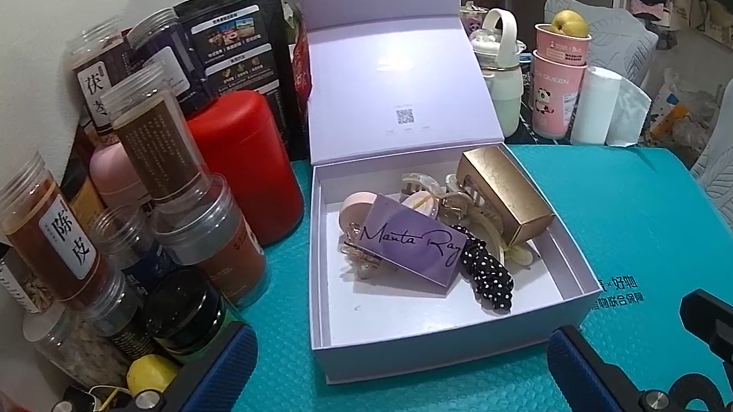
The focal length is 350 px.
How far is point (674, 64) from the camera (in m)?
1.466
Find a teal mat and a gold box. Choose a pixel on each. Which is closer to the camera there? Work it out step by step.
Teal mat: pixel (657, 213), depth ≈ 36.9 cm
Gold box: pixel (506, 193), depth ≈ 31.2 cm
Comparison: 31.2 < 36.9
Closer: gold box
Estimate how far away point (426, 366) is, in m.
0.259
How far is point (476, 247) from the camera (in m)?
0.319
